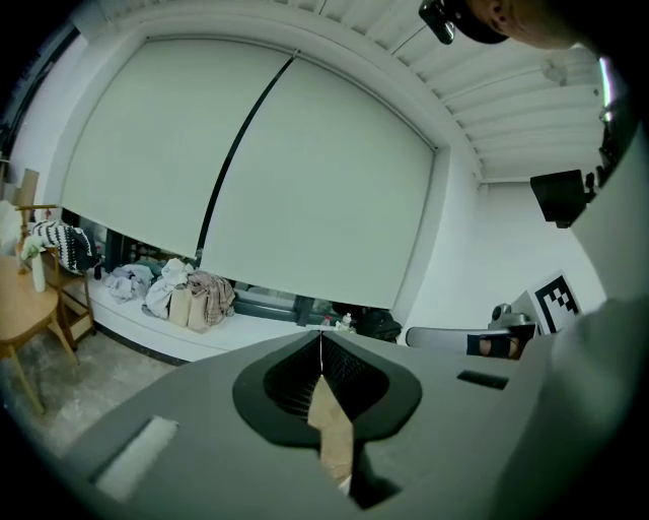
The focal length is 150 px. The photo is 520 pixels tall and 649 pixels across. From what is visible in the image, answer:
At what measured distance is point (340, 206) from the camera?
1086mm

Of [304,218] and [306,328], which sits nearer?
[304,218]

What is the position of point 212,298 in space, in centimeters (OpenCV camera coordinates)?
(-63.3, 22.9, 74.9)

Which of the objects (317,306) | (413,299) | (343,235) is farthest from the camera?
(317,306)

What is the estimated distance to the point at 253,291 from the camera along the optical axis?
1286 millimetres

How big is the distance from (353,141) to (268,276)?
1208mm

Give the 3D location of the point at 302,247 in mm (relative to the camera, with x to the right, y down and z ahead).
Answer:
(-143, -74, 1049)

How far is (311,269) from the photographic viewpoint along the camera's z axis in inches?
43.39

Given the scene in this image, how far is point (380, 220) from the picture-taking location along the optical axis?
122.8cm

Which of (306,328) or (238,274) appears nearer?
(238,274)

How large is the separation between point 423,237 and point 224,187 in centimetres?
173.3

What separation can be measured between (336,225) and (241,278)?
0.755 m

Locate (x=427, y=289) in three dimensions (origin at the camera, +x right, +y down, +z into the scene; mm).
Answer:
(1029, 317, 1331)

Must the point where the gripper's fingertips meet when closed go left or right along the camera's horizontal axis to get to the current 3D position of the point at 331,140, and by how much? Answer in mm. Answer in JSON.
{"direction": "right", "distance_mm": 49}

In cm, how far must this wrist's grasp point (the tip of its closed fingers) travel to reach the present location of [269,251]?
94.8

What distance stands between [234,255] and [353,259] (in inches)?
33.94

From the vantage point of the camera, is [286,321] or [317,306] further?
[317,306]

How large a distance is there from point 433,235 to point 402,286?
60.0cm

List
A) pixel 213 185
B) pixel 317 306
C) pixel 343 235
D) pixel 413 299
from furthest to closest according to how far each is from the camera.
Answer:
pixel 317 306 → pixel 413 299 → pixel 343 235 → pixel 213 185

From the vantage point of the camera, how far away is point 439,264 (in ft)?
4.408

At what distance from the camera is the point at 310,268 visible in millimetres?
1097

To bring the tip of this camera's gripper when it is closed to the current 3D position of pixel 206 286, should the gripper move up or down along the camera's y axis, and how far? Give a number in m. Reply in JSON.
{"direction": "down", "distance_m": 0.115}

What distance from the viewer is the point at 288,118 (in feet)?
2.753

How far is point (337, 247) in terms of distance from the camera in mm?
1137

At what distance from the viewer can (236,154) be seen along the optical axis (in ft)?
2.599

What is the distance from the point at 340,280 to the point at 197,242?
1.047 metres

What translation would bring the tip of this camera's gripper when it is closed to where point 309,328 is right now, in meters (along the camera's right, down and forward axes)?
(-0.122, 0.538, 1.101)
